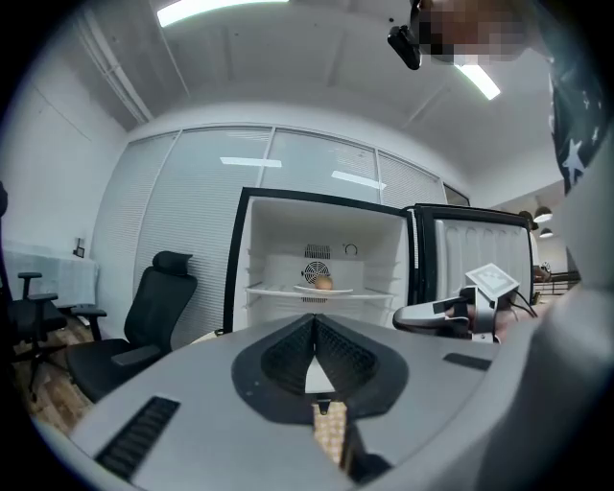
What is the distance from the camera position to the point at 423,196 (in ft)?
4.55

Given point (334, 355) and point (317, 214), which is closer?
point (334, 355)

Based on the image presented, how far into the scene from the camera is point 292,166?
1163mm

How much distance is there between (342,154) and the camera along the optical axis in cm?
127.5

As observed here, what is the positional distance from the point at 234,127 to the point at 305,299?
1.73 metres

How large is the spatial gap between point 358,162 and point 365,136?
0.45 m

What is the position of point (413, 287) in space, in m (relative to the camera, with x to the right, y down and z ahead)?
(0.236, 0.097, 0.284)

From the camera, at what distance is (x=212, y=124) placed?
1098 millimetres

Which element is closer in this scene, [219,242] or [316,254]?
[316,254]

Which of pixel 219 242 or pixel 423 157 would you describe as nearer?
pixel 219 242

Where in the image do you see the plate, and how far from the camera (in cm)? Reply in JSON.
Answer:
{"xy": [321, 292], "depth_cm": 31.1}

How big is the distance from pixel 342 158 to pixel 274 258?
4.151ft

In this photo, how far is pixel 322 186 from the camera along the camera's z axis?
3.849 feet

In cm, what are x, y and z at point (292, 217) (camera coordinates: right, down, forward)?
(-4.4, -7.0, 36.0)

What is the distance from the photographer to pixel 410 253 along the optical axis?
0.999 ft

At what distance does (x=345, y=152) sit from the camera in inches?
50.63

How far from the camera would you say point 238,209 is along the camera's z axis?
280 millimetres

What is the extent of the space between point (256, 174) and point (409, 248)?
3.944 ft
